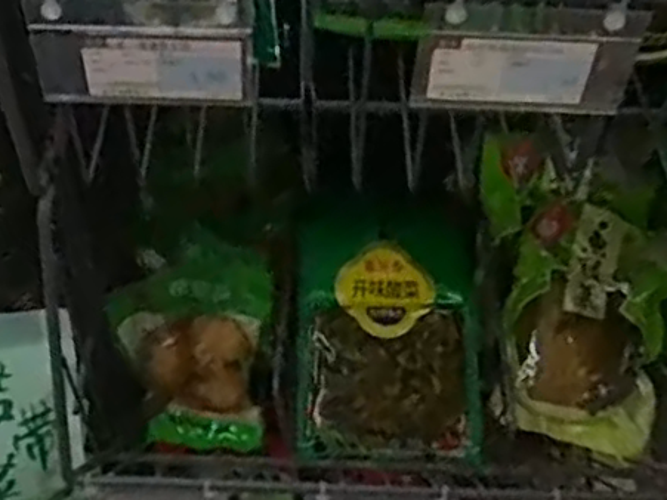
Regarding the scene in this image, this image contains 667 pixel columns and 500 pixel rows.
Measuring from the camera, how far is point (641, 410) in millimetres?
758

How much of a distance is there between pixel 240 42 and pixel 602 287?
18.61 inches

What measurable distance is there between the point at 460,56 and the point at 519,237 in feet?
1.268

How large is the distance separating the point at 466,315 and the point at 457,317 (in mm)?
11

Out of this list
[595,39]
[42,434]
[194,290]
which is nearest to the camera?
[595,39]

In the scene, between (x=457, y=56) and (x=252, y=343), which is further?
(x=252, y=343)

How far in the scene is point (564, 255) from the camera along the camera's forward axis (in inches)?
30.32

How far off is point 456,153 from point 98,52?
0.402m

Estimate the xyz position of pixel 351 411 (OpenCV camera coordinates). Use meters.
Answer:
(0.014, 0.130, 0.704)

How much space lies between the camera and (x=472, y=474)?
0.687 m

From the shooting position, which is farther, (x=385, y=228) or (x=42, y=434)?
(x=385, y=228)

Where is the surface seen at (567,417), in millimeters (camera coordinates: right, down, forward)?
(198, 142, 750)

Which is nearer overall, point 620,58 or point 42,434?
point 620,58

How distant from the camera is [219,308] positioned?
27.55 inches

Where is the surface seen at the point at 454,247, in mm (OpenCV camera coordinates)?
(105, -2, 760)

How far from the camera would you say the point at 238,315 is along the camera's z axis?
27.55 inches

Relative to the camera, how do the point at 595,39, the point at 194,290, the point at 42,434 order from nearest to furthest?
the point at 595,39, the point at 42,434, the point at 194,290

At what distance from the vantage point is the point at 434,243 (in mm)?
759

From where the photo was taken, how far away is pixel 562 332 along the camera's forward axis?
0.758m

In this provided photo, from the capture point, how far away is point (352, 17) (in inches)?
16.79

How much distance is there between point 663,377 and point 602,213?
0.162 m

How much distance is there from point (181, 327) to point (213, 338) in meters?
0.028

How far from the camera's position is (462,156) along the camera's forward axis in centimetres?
74.5
